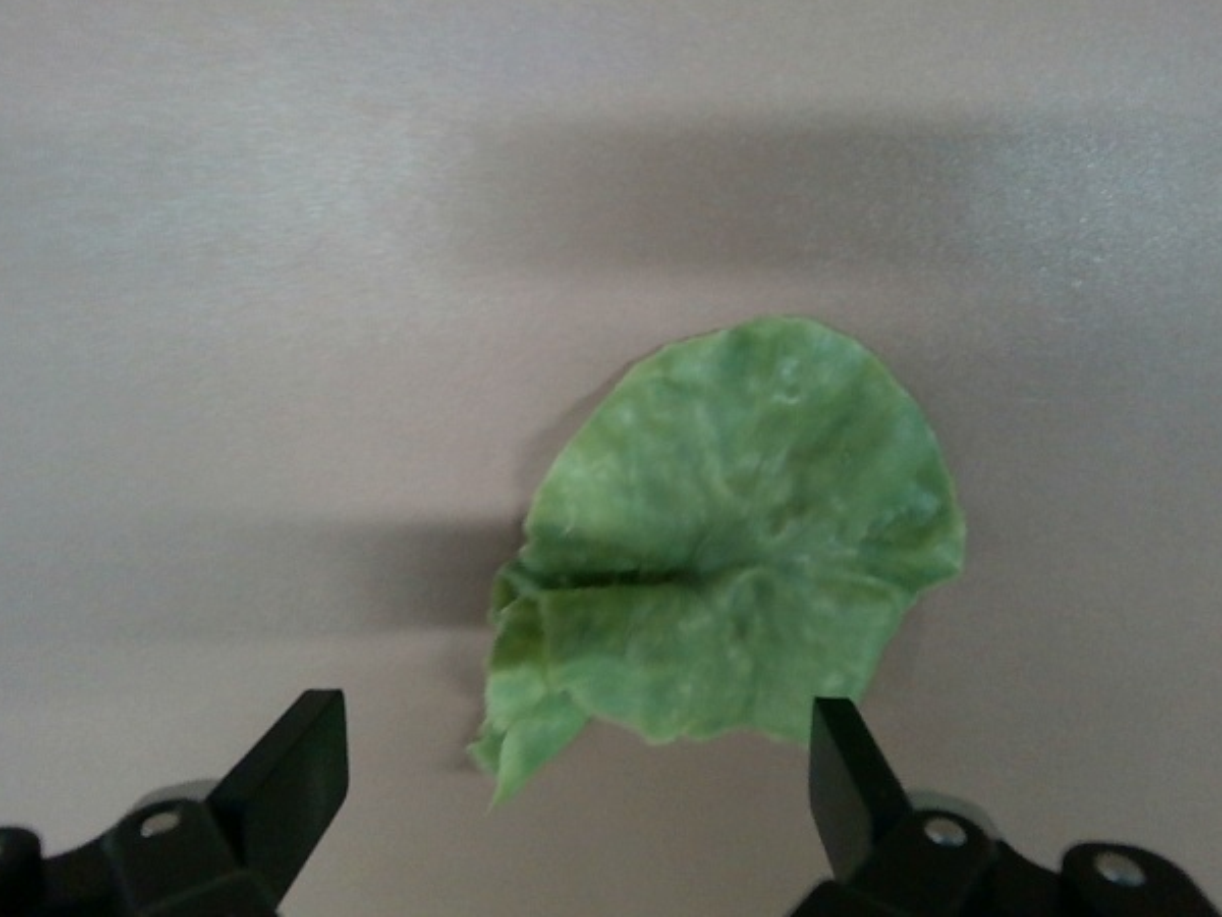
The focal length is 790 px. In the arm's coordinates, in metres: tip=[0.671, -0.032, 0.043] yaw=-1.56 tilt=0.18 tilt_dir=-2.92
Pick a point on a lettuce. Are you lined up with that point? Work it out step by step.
Lettuce: pixel (736, 573)
Going straight down, the gripper lands at: (583, 643)
Gap right in the picture ≈ 0.040 m
Gap up in the picture ≈ 0.015 m
Picture right, in the arm's axes = (cos(yaw), sin(yaw)) = (cos(-1.56), sin(-1.56)) = (0.011, -1.000)
Picture up, in the arm's axes = (-sin(yaw), cos(yaw)) = (1.000, 0.011)
Move = gap right * picture right + gap up * picture up = 0.040 * (0.011, -1.000) + 0.015 * (1.000, 0.011) = (0.015, -0.040) m
New position = tip + move = (0.671, -0.032) + (0.015, -0.040) = (0.686, -0.072) m
Distance to move = sqrt(0.015^2 + (-0.040)^2) = 0.043 m
Lined up (within 0.02 m)? 0.043 >= 0.02, so no
